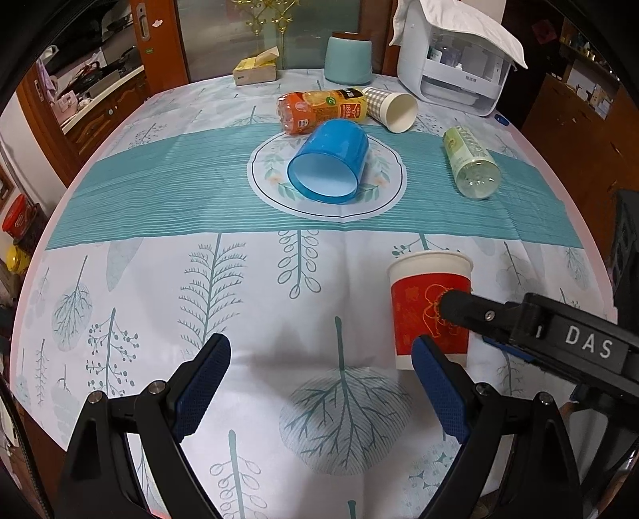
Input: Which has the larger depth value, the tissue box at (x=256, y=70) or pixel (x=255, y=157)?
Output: That's the tissue box at (x=256, y=70).
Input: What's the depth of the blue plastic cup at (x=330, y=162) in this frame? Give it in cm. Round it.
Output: 21 centimeters, roughly.
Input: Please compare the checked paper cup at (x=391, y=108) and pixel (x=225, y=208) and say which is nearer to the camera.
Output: Pixel (x=225, y=208) is closest.
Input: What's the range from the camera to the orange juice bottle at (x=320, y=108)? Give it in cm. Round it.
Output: 29 centimeters or so.
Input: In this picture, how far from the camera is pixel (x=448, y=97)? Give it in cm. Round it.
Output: Close to 42 centimeters.
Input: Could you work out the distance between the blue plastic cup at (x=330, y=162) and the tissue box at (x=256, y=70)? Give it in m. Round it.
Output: roughly 0.46 meters
